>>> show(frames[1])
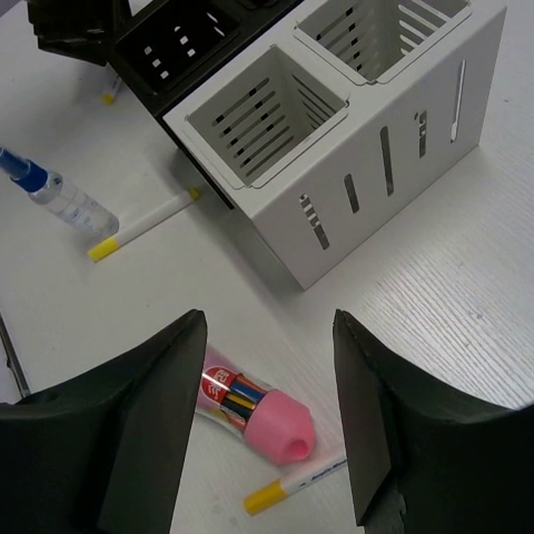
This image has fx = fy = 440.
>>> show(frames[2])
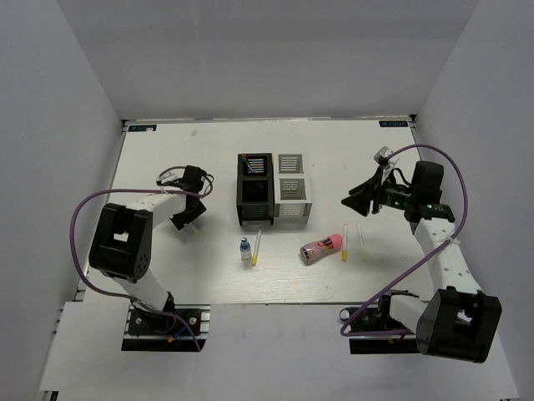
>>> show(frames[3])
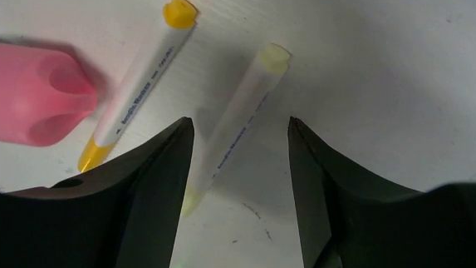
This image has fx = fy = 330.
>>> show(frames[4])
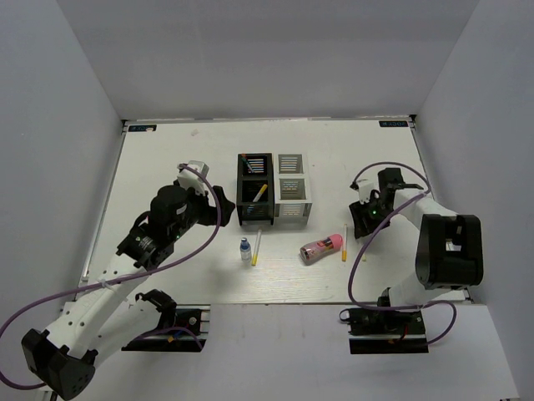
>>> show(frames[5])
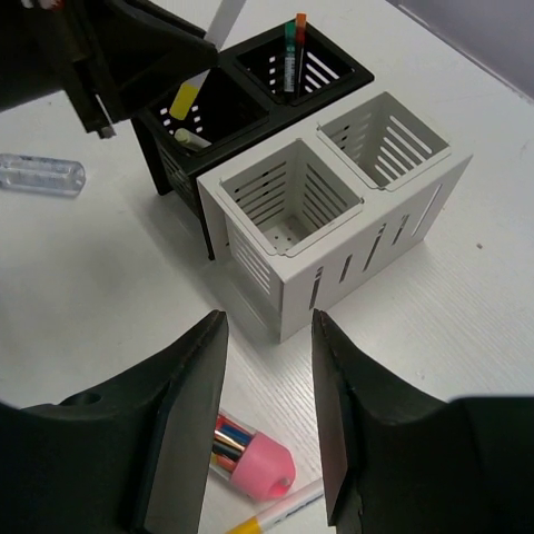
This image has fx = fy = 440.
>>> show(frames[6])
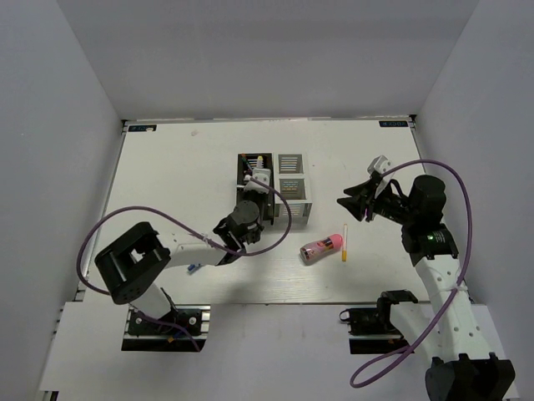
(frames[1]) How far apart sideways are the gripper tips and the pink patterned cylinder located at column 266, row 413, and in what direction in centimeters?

left 0.8 cm

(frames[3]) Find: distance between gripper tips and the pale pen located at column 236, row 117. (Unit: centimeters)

0.5 cm

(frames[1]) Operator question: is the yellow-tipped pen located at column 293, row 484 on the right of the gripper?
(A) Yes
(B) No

A

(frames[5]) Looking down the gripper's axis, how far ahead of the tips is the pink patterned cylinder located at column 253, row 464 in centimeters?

0.9 cm

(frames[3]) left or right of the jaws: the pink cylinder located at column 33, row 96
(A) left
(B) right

A

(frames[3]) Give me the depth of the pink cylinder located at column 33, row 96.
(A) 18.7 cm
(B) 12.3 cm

B

